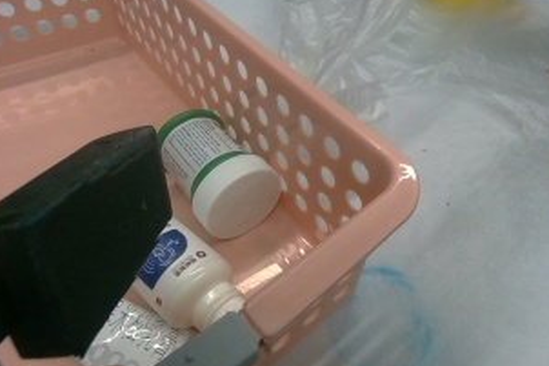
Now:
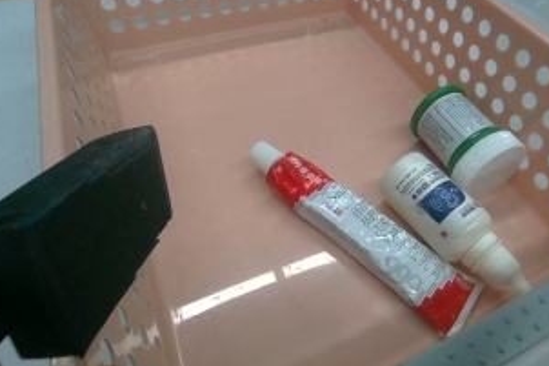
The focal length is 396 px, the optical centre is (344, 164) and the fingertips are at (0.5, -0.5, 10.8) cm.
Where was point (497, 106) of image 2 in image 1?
[245, 125]
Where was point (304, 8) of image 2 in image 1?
[58, 40]
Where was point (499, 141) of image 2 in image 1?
[231, 169]
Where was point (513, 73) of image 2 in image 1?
[243, 89]
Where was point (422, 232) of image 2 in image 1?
[147, 299]
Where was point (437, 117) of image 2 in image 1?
[171, 151]
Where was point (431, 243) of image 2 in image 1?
[157, 310]
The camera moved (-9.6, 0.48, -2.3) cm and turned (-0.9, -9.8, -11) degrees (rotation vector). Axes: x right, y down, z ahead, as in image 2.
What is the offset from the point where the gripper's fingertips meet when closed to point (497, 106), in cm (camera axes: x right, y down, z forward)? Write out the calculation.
In image 1: (245, 125)
Lens distortion: small
Corrected for the turn = (245, 125) rotated by (0.9, 9.8, 11) degrees = (324, 108)
Parallax in x = 324 − 497 = -173 px
Pixels from centre = 324 − 344 = -20 px
Depth = (focal length × move right − pixels from centre × move ahead) / parallax = (396 × (-9.6) − (-20) × (-2.3)) / (-173) = (-3801.6 − 46) / (-173) = -3847.6 / (-173) = 22.2 cm
Right of the camera = (x − centre x) × depth / focal length = (497 − 344) × 22.2 / 396 = 8.6 cm
Down from the camera = (y − centre y) × depth / focal length = (106 − 164) × 22.2 / 396 = -3.3 cm
Offset = (right, down, depth) − fingertips = (8.6, -3.3, 22.2) − (0.5, -0.5, 10.8) = (8.1, -2.8, 11.4) cm
Between the fingers? no
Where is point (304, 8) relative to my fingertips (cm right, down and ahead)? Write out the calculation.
In image 1: (58, 40)
Lens distortion: small
Corrected for the turn = (58, 40) rotated by (0.9, 9.8, 11) degrees = (175, 3)
Parallax in x = 175 − 304 = -129 px
Pixels from centre = 175 − 344 = -169 px
Depth = (focal length × move right − pixels from centre × move ahead) / parallax = (396 × (-9.6) − (-169) × (-2.3)) / (-129) = (-3801.6 − 388.7) / (-129) = -4190.3 / (-129) = 32.5 cm
Right of the camera = (x − centre x) × depth / focal length = (304 − 344) × 32.5 / 396 = -3.3 cm
Down from the camera = (y − centre y) × depth / focal length = (8 − 164) × 32.5 / 396 = -12.8 cm
Offset = (right, down, depth) − fingertips = (-3.3, -12.8, 32.5) − (0.5, -0.5, 10.8) = (-3.8, -12.3, 21.7) cm
Between the fingers? no
